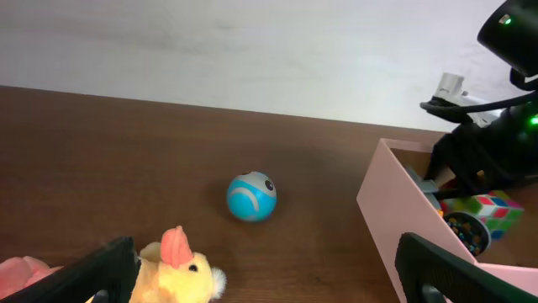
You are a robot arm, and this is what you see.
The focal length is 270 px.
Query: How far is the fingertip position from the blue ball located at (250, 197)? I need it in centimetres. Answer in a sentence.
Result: Measured at the fingertips, my distance to the blue ball located at (250, 197) is 20.3 centimetres.
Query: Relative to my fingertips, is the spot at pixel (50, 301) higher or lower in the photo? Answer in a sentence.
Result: The spot at pixel (50, 301) is lower in the photo.
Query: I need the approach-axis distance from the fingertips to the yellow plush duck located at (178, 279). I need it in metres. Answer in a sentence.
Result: Projected onto the approach axis, the distance from the fingertips to the yellow plush duck located at (178, 279) comes to 0.072 metres.
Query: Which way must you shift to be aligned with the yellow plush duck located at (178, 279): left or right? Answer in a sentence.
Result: Relative to the end effector, the yellow plush duck located at (178, 279) falls on the left.
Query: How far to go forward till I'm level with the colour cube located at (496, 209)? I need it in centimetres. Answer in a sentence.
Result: The approach depth from the fingertips to the colour cube located at (496, 209) is about 19.1 centimetres.
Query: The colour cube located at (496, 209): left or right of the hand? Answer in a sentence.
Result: Compared with the jaws, the colour cube located at (496, 209) is off to the right.
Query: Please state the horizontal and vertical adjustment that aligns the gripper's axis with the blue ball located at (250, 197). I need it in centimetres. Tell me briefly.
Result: It's 2.1 centimetres left and 10.2 centimetres down.
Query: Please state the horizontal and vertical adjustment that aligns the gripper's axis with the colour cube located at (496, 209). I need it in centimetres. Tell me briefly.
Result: Move 27.2 centimetres right and 13.3 centimetres down.
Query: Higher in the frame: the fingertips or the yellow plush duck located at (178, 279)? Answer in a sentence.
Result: The fingertips are higher in the frame.
